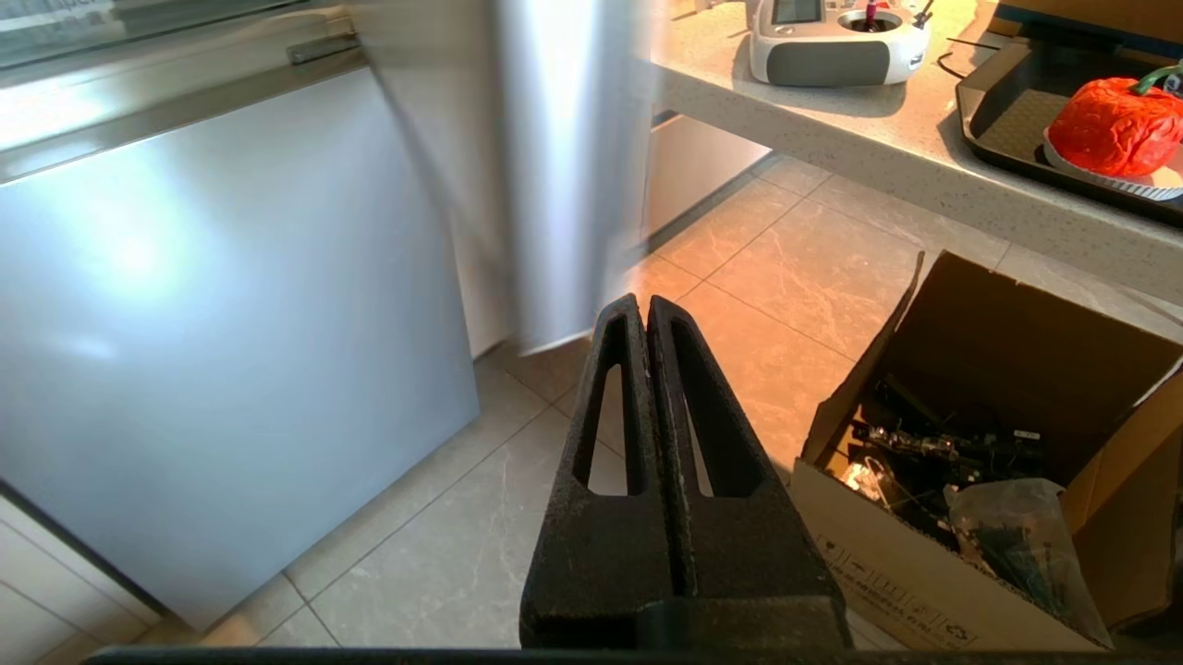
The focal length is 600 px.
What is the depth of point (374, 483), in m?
1.060
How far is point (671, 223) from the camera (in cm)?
159.0
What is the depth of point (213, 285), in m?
0.678
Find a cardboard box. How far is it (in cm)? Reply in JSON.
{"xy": [983, 343], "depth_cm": 102.6}
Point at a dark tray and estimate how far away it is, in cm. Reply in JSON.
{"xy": [1017, 90], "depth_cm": 52.3}
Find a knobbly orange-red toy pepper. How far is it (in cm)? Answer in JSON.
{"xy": [1115, 132], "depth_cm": 41.0}
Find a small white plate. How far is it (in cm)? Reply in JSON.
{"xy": [1156, 187], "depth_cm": 40.5}
